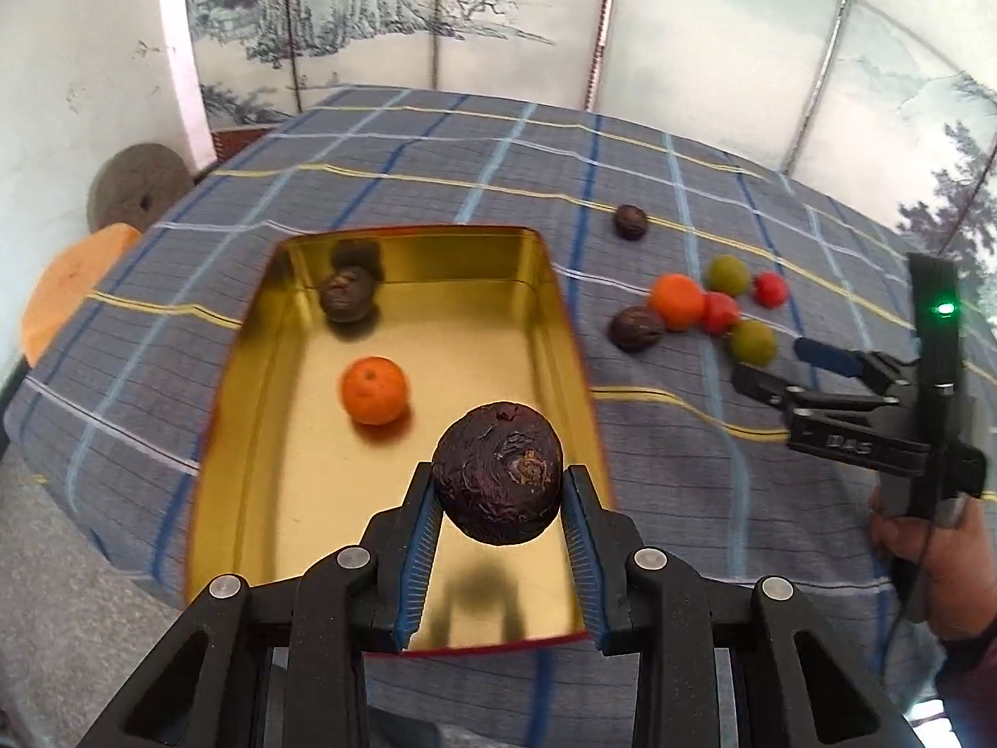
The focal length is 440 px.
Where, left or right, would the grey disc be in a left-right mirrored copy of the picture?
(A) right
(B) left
(A)
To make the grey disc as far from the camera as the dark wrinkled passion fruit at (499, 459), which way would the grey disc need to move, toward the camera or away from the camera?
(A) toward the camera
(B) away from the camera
(A)
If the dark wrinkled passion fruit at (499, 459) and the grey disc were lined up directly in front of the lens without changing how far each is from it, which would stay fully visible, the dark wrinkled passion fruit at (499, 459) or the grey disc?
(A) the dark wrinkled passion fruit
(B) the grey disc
(A)
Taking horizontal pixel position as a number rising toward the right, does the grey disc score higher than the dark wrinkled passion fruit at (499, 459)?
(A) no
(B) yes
(A)
